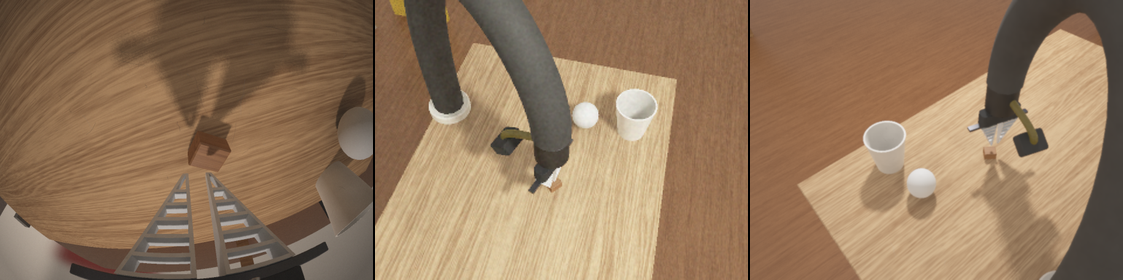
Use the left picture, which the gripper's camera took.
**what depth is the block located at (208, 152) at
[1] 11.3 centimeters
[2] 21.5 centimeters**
1

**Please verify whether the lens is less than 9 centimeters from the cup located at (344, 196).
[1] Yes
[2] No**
2

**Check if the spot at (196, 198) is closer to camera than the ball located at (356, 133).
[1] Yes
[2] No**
2

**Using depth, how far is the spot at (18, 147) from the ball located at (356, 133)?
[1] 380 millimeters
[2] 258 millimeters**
1

